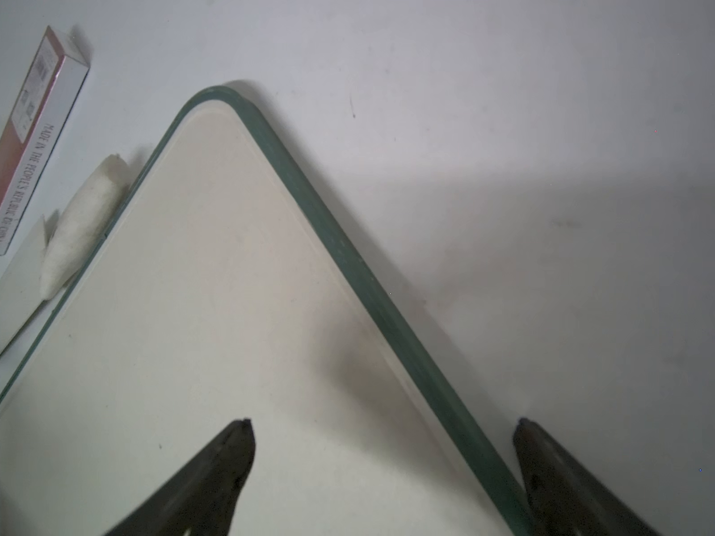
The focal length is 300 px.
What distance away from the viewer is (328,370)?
126mm

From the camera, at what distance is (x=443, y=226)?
0.109m

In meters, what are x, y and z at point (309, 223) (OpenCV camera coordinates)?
(-0.020, -0.018, 0.130)

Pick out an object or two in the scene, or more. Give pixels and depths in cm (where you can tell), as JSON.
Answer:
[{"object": "board", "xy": [222, 325], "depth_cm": 15.3}, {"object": "slim red-and-white box", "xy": [23, 138], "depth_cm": 26.3}, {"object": "cream knife", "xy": [14, 296]}]

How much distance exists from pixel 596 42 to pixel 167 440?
0.246 m

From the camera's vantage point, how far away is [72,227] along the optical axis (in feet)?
0.700

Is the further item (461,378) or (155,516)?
(461,378)

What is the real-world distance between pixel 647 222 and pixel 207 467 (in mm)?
136

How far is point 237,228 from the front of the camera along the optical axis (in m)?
0.154

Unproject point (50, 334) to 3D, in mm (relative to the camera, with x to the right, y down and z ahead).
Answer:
(-224, 45, 232)

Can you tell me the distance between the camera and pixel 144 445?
0.175m

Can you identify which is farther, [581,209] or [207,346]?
[207,346]

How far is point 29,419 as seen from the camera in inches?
9.36

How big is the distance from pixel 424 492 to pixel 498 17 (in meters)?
0.160

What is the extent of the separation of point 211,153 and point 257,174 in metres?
0.038

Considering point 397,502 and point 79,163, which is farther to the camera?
point 79,163

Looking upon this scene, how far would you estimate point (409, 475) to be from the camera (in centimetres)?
10.9

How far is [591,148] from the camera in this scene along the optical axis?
89mm
